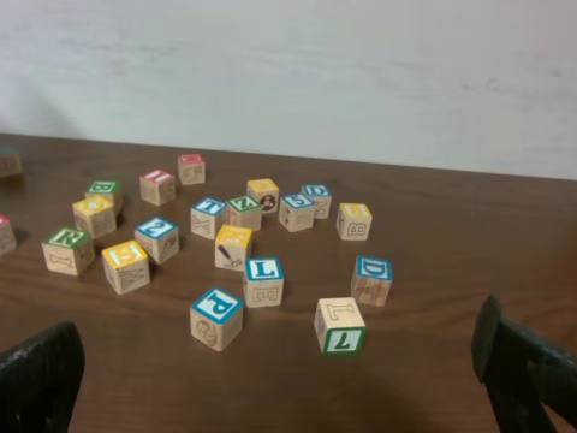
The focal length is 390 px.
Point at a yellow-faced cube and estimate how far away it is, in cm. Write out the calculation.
Position in the image: (125, 257)
Opposite edges: (119, 244), (134, 288)
Size in pixels = √((134 − 119)² + (288 − 244)²) = 46 px
Actual size ≈ 4.1 cm
Depth = focal length × actual size ÷ size in pixels = 390 × 4.1 ÷ 46 = 34.8 cm
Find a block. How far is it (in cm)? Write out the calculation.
Position in the image: (219, 307)
Opposite edges: (202, 341), (231, 295)
Size in pixels = √((231 − 202)² + (341 − 295)²) = 54 px
Actual size ≈ 4.0 cm
Depth = focal length × actual size ÷ size in pixels = 390 × 4.0 ÷ 54 = 28.9 cm
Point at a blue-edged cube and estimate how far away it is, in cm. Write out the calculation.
Position in the image: (263, 276)
Opposite edges: (263, 257), (263, 306)
Size in pixels = 306 − 257 = 49 px
Actual size ≈ 4.1 cm
Depth = focal length × actual size ÷ size in pixels = 390 × 4.1 ÷ 49 = 32.6 cm
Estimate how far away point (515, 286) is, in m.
0.390
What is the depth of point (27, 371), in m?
0.073
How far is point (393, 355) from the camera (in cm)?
30.3
